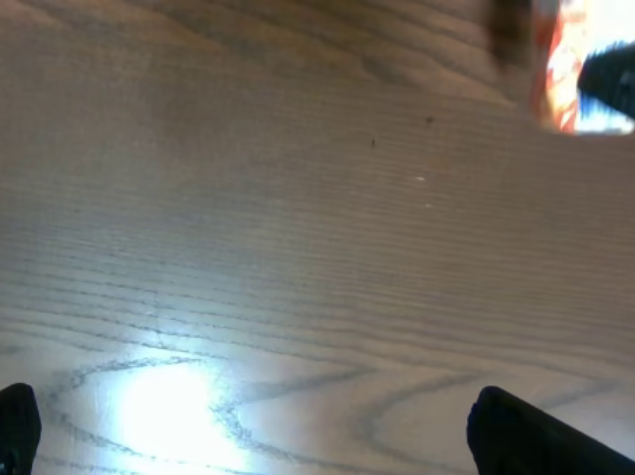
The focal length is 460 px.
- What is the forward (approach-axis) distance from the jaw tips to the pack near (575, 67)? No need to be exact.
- ~15 centimetres
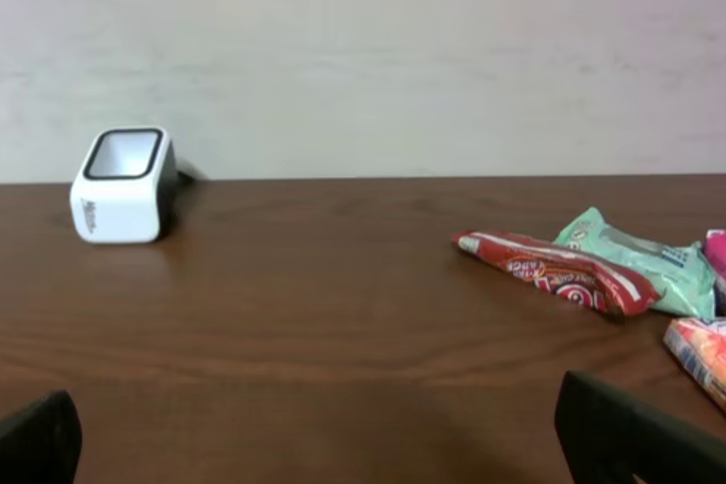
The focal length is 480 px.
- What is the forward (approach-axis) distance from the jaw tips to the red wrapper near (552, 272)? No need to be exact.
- ~27 centimetres
